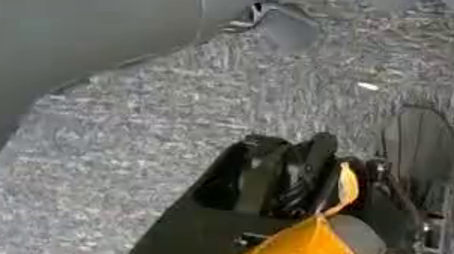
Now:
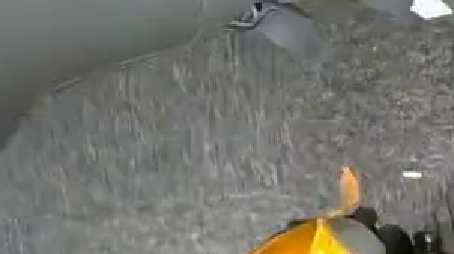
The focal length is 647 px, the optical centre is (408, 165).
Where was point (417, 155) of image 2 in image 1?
[376, 67]
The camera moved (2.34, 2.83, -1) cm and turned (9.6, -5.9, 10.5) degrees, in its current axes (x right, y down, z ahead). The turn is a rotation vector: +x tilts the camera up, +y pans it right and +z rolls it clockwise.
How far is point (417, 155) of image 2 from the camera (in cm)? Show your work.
Same point in image 1: (376, 67)
Lens distortion: small
Corrected for the turn = (376, 67) rotated by (-9.6, 5.9, -10.5) degrees = (435, 177)
Shift in y = 177 - 155 = 22 px
Pixels from centre = 177 - 165 = 12 px
Depth = (focal length · move down - pixels from centre · move ahead) / shift = (647 · 2.83 - 12 · (-1)) / 22 = (1831.01 - (-12)) / 22 = 1843.01 / 22 = 83.8 cm
